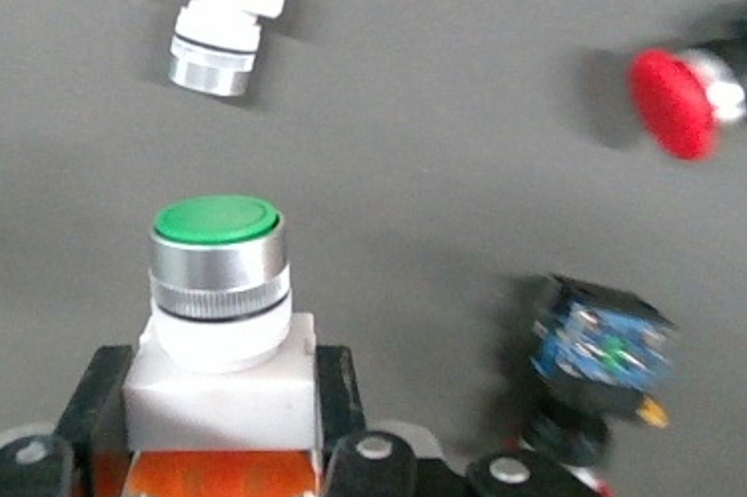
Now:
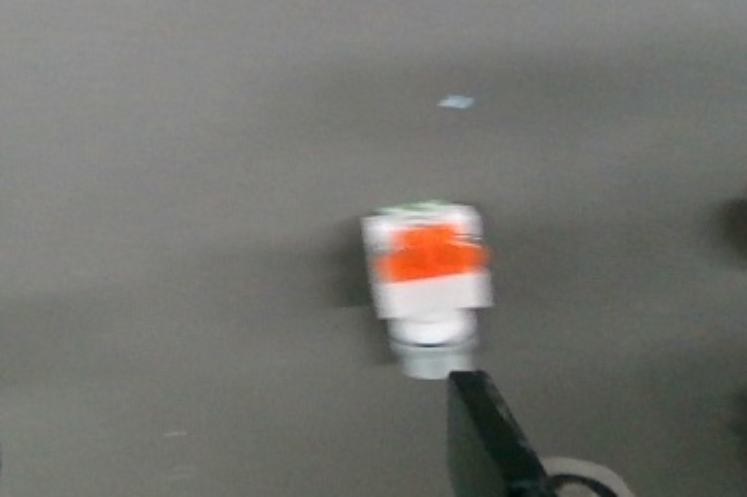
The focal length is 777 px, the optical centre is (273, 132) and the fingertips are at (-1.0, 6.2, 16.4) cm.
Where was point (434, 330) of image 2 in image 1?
[212, 28]
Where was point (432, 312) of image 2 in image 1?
[217, 2]
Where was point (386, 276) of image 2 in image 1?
out of view
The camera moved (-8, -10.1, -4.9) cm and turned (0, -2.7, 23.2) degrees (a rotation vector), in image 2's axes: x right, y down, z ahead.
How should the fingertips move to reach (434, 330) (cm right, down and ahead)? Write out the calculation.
Same point in image 1: (212, 28)
Lens distortion: small
Corrected for the turn = (212, 28) rotated by (0, 2.7, -23.2) degrees = (212, 53)
Shift in y = 53 − 330 = -277 px
Pixels from centre = 53 − 132 = -79 px
Depth = (focal length × move down − pixels from centre × move ahead) ÷ shift = (777 × (-10.1) − (-79) × (-4.9)) ÷ (-277) = (-7847.7 − 387.1) ÷ (-277) = -8234.8 ÷ (-277) = 29.7 cm
Right of the camera = (x − centre x) × depth ÷ focal length = (434 − 273) × 29.7 ÷ 777 = 6.2 cm
Down from the camera = (y − centre y) × depth ÷ focal length = (330 − 132) × 29.7 ÷ 777 = 7.6 cm
From the fingertips = (right, down, depth) − fingertips = (6.2, 7.6, 29.7) − (-1.0, 6.2, 16.4) = (7.2, 1.4, 13.3) cm
Between the fingers? no
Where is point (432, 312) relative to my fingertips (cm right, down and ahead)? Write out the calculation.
Same point in image 1: (217, 2)
Lens distortion: small
Corrected for the turn = (217, 2) rotated by (0, 2.7, -23.2) degrees = (206, 28)
Shift in y = 28 − 312 = -284 px
Pixels from centre = 28 − 132 = -104 px
Depth = (focal length × move down − pixels from centre × move ahead) ÷ shift = (777 × (-10.1) − (-104) × (-4.9)) ÷ (-284) = (-7847.7 − 509.6) ÷ (-284) = -8357.3 ÷ (-284) = 29.4 cm
Right of the camera = (x − centre x) × depth ÷ focal length = (432 − 273) × 29.4 ÷ 777 = 6.0 cm
Down from the camera = (y − centre y) × depth ÷ focal length = (312 − 132) × 29.4 ÷ 777 = 6.8 cm
From the fingertips = (right, down, depth) − fingertips = (6.0, 6.8, 29.4) − (-1.0, 6.2, 16.4) = (7.0, 0.6, 13.0) cm
Between the fingers? no
